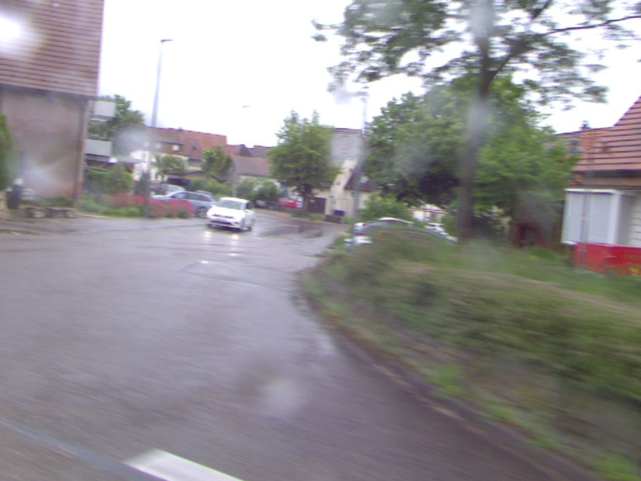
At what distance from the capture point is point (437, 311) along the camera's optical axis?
6061 millimetres

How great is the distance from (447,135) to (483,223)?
793cm

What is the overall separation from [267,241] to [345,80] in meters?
14.5

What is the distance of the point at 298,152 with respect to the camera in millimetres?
65011

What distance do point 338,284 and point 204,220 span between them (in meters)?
27.6

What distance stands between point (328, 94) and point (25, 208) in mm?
16753

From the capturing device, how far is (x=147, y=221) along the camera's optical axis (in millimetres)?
28524

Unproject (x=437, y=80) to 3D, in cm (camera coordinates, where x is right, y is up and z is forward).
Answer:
(258, 341, 1402)

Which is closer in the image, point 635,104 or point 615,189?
point 615,189

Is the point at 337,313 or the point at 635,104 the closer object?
the point at 337,313

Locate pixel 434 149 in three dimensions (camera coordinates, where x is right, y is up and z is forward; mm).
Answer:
(7168, 5572, 40257)

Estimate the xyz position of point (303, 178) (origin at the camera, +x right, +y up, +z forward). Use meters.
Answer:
(-1.80, 6.13, 65.38)

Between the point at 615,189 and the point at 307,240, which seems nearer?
the point at 615,189

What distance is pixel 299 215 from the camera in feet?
223

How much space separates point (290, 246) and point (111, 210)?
924 centimetres

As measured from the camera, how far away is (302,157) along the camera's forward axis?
215ft

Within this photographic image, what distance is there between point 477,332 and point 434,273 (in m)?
1.45

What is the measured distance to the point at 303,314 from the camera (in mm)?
8922

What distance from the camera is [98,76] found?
1150 inches

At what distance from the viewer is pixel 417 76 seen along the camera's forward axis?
14.2 metres

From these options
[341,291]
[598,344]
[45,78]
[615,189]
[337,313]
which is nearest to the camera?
[598,344]

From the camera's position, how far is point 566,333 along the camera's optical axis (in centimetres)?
480

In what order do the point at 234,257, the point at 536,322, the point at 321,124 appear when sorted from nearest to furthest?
the point at 536,322 → the point at 234,257 → the point at 321,124
